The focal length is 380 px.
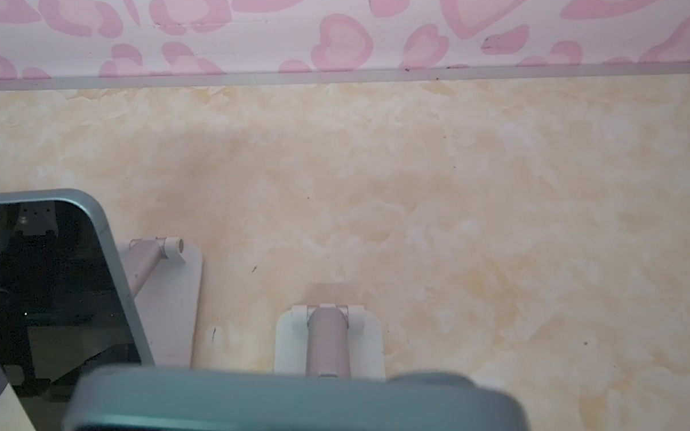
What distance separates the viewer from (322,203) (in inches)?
11.55

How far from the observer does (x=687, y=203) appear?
0.998ft

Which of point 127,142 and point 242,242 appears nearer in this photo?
point 242,242

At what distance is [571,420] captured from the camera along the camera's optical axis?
0.239 metres

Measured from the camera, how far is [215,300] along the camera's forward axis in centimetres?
25.6

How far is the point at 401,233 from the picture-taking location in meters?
0.285

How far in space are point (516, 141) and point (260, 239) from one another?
0.214m

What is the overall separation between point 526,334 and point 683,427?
0.265 feet

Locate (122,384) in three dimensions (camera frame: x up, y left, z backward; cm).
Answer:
(-2.3, 3.3, -5.4)

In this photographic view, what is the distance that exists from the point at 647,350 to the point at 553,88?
0.648 ft

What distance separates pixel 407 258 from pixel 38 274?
21.4cm

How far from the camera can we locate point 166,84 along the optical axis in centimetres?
34.7

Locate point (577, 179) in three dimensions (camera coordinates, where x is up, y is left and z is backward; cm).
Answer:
(2.6, -16.7, -31.0)

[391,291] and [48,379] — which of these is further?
[391,291]

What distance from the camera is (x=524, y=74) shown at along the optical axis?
0.368 m

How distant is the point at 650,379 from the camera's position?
25.1 centimetres

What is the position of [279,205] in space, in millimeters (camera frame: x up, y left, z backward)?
(8, 52, -291)

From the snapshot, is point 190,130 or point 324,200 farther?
point 190,130

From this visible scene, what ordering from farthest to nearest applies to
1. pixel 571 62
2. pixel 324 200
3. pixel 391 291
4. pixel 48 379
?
1. pixel 571 62
2. pixel 324 200
3. pixel 391 291
4. pixel 48 379

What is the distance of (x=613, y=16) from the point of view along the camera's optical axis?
34.9 centimetres

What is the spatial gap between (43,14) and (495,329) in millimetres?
448

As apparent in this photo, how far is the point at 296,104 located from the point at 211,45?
0.107 m

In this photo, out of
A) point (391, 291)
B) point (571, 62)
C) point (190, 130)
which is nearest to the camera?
point (391, 291)
